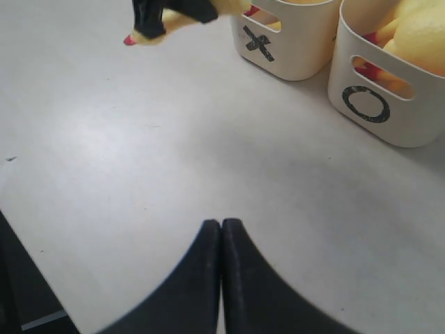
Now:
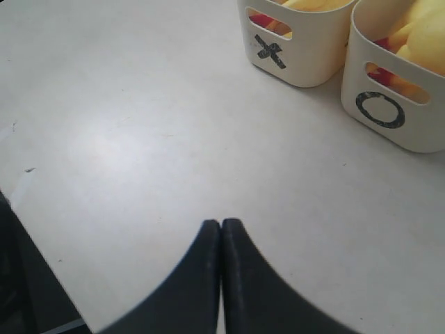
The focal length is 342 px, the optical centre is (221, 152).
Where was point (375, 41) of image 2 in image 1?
[363, 35]
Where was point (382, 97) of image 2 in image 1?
[368, 91]
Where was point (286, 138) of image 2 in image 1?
[273, 131]
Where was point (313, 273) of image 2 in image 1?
[297, 265]
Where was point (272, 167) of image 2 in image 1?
[258, 160]
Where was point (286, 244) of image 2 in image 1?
[271, 236]
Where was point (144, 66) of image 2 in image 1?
[131, 55]
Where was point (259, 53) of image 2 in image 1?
[247, 45]
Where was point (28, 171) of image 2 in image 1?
[9, 160]
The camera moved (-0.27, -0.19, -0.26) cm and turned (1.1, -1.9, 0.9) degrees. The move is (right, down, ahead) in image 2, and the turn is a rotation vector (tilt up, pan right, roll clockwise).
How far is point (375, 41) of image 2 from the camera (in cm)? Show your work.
Match in image 1: (363, 35)
Lens distortion: small
Without the rotation = (363, 35) rotated by (-1.1, 1.9, -0.9) degrees = (374, 38)
Shift in y = 38 − 41 = -3 px, too small to triangulate
Depth ≈ 46.8 cm
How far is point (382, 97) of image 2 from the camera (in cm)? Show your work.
Match in image 1: (368, 91)
Lens distortion: small
Without the rotation = (368, 91) rotated by (-1.1, 1.9, -0.9) degrees = (380, 94)
Shift in y = 94 − 97 = -3 px, too small to triangulate
Depth ≈ 41.7 cm
